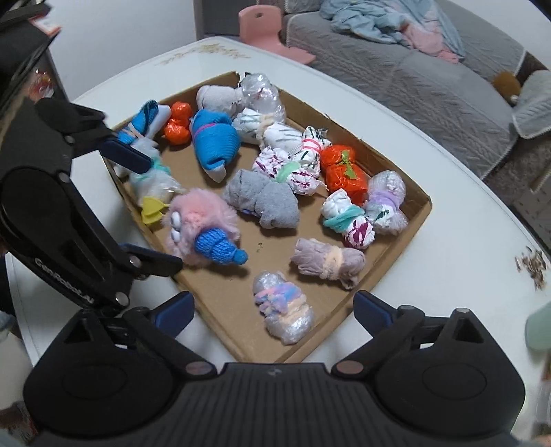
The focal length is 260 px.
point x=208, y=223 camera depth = 0.203m
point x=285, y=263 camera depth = 0.225m
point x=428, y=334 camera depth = 0.074m
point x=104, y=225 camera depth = 0.239m
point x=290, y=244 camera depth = 0.234m
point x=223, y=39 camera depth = 0.503m
